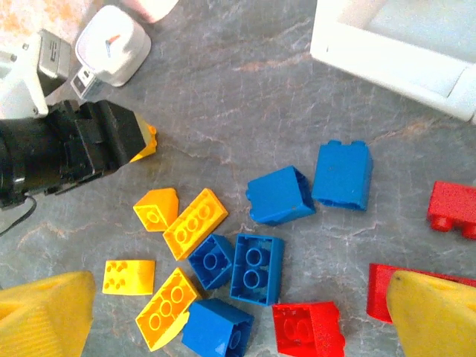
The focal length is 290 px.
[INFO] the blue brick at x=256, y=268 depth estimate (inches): 9
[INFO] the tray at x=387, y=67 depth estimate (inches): 7
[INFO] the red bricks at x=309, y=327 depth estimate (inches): 7
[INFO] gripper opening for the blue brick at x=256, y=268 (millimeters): 36
